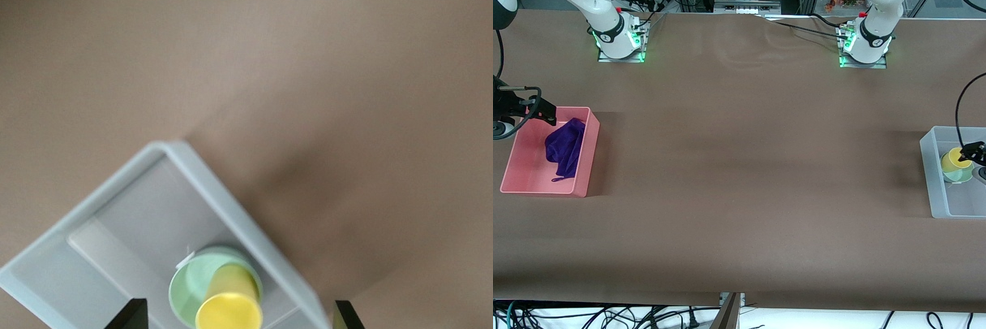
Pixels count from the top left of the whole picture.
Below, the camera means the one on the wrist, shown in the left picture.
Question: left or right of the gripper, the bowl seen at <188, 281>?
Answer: left

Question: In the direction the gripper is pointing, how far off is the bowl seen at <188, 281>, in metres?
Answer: about 0.251 m

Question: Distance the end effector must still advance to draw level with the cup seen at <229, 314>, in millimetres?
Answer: about 176 mm

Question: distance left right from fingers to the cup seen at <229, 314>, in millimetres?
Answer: 27 mm left

